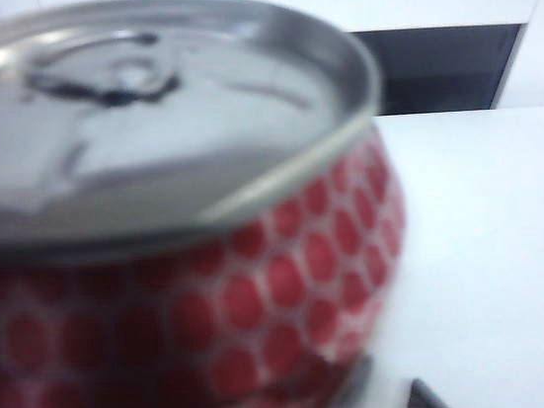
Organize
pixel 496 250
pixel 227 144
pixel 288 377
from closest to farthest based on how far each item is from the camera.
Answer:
pixel 288 377 → pixel 496 250 → pixel 227 144

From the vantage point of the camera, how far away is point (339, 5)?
0.229 m

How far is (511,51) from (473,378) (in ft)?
0.653

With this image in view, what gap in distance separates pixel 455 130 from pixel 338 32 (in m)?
0.085

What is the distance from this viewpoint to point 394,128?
0.828 feet

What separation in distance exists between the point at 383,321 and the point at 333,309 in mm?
18

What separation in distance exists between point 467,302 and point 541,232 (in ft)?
0.188

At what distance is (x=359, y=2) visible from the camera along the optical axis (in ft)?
0.751

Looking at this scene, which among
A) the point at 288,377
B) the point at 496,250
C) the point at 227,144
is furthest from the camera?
the point at 227,144

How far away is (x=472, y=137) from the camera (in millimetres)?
247

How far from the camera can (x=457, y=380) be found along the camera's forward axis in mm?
142

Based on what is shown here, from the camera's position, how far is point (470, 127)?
10.04 inches

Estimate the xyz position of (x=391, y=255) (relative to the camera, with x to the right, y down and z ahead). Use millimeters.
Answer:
(49, 21, 183)

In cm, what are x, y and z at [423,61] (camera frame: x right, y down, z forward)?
(8.6, -8.1, 25.7)

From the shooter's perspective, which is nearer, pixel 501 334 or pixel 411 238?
pixel 501 334

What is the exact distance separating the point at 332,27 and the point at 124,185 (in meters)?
0.134

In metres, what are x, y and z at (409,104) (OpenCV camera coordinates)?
(0.084, -0.061, 0.275)

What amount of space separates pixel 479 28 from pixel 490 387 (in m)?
0.193

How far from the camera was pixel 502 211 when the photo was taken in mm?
203

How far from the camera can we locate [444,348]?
0.495 feet

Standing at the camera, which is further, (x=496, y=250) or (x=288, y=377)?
(x=496, y=250)

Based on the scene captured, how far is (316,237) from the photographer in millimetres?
187

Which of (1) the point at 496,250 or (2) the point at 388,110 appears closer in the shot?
(1) the point at 496,250
